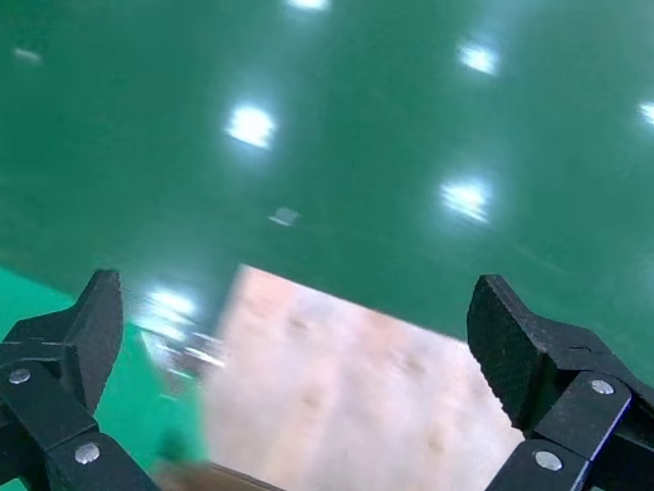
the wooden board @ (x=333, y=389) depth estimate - 58.5 cm
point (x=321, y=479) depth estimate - 54.0 cm
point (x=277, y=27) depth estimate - 83.3 cm
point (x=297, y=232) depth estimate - 67.3 cm
